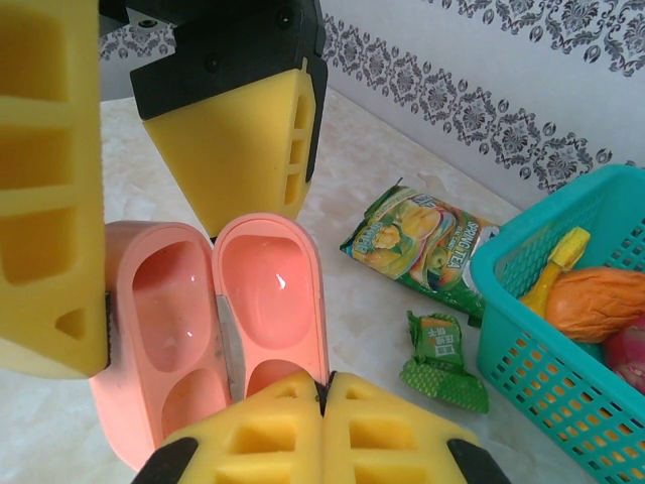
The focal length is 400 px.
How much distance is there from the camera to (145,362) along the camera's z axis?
0.239 feet

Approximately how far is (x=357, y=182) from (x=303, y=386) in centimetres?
41.4

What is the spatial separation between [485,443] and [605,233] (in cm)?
24.3

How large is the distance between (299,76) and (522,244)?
21.8 cm

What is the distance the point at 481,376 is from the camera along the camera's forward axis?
303mm

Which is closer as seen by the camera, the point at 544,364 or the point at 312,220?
the point at 544,364

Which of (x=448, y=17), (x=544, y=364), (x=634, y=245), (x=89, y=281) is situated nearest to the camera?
(x=89, y=281)

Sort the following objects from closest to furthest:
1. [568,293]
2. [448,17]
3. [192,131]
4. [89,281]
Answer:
[89,281], [192,131], [568,293], [448,17]

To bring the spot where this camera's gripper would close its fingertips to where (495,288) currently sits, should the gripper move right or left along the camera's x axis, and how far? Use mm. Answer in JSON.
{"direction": "right", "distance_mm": 99}

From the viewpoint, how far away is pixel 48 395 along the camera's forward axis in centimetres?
25.5

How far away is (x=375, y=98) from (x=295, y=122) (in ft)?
1.73

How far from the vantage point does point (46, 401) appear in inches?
9.90

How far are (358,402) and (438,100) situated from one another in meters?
0.52

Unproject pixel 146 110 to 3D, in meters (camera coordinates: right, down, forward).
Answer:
(-0.056, -0.044, 0.126)

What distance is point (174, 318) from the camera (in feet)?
0.28

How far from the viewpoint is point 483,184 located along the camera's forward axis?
0.51 meters

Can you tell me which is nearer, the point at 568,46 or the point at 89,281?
the point at 89,281

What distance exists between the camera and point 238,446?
0.07 metres

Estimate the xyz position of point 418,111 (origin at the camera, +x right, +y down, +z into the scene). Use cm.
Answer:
(13.4, -18.8, 55.2)

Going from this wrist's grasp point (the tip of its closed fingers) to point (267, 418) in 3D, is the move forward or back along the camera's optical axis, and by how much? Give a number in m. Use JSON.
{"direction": "back", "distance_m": 0.023}

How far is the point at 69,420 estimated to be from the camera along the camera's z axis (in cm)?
24.5

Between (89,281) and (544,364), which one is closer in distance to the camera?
(89,281)

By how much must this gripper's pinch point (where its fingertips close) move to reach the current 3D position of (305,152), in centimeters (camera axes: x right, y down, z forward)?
(-0.6, -6.6, 3.7)

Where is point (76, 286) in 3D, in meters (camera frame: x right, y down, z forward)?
(-0.037, 0.006, 0.058)

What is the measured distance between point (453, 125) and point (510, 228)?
0.29 metres

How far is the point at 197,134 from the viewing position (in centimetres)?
12.3

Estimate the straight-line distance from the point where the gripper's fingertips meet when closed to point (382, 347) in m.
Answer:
0.23
